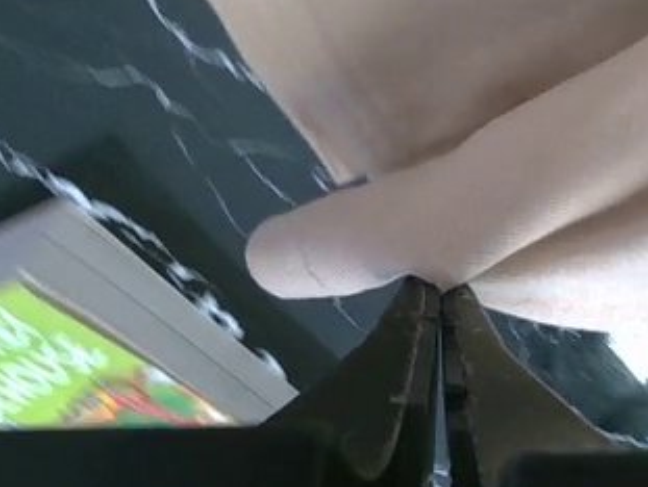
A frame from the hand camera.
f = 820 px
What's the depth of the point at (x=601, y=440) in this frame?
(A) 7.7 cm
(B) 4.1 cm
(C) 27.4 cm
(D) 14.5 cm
A

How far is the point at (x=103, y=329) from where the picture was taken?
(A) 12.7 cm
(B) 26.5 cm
B

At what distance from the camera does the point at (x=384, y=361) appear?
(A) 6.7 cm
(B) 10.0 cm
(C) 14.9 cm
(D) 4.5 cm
B

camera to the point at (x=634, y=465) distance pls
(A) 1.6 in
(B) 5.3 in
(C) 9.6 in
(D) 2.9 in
A

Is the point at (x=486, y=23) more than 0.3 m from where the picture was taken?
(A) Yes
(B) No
B

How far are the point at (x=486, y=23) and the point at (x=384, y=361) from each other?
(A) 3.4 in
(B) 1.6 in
A

